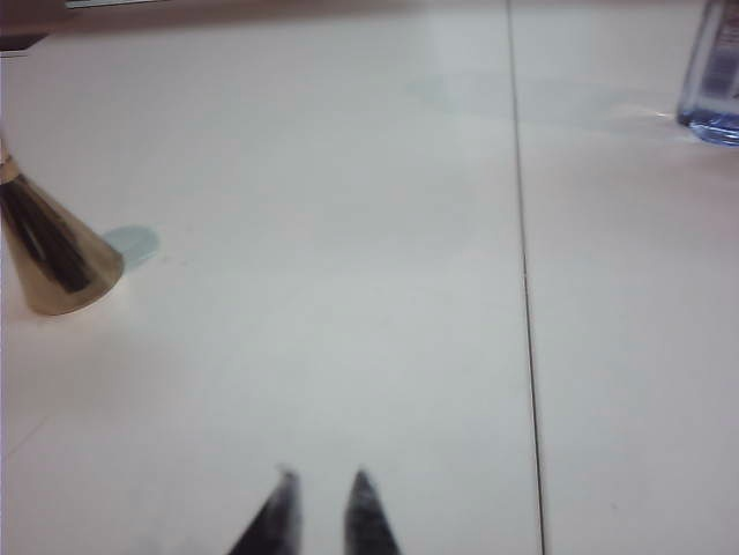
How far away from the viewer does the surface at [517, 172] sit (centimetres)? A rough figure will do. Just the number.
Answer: 32
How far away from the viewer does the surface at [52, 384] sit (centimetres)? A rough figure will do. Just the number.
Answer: 24
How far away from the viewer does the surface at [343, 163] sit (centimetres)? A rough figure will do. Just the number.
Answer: 35
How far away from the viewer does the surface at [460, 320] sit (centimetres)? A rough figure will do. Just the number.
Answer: 24
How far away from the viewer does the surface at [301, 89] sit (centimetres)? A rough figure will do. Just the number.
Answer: 43
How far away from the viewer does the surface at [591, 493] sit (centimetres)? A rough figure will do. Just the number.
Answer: 18
